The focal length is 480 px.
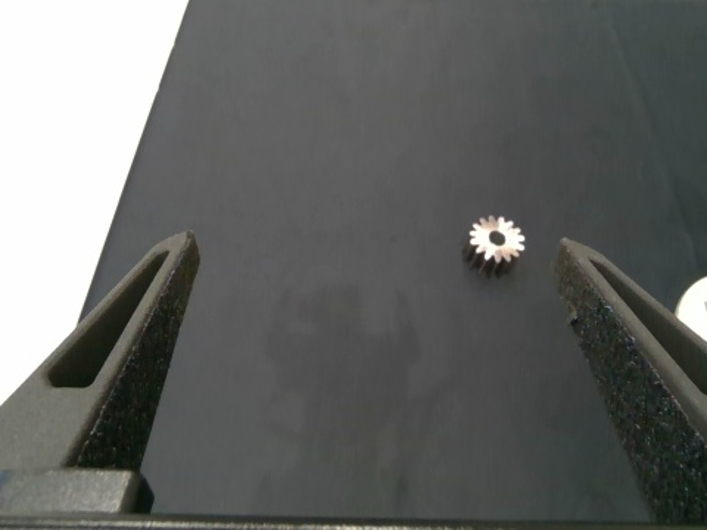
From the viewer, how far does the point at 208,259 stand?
0.456 metres

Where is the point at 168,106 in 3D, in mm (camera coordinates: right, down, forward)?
(-219, -188, 555)

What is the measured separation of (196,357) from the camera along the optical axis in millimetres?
409

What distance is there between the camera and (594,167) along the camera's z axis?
537 mm

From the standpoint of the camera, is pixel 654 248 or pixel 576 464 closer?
pixel 576 464

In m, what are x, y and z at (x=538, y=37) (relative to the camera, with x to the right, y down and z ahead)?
(0.249, -0.307, 0.649)

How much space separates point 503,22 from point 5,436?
74.0 centimetres

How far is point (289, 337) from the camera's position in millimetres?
422

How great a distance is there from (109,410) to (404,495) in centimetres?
33.6

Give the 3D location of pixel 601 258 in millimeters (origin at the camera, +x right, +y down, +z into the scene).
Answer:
(61, -2, 119)

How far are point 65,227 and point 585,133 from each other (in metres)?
0.580

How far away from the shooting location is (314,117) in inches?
21.97

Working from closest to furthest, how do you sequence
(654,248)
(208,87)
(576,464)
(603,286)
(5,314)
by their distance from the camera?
(603,286) → (576,464) → (5,314) → (654,248) → (208,87)

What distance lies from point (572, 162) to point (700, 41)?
313 millimetres

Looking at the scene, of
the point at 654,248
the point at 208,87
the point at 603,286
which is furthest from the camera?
the point at 208,87

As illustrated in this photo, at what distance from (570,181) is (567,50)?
0.228 m

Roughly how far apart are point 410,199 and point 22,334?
0.388 m

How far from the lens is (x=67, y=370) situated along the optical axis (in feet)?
0.265

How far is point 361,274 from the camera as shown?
45.7 cm

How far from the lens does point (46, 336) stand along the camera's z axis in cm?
41.2

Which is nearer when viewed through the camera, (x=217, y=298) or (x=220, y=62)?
(x=217, y=298)

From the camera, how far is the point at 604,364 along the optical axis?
0.104 metres
